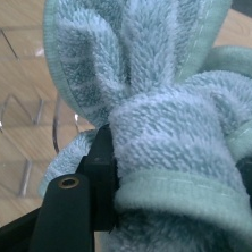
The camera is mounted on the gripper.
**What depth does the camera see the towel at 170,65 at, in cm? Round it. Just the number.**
8

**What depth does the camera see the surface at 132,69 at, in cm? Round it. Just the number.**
8

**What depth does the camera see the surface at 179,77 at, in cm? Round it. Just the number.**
8

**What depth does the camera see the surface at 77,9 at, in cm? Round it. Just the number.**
8

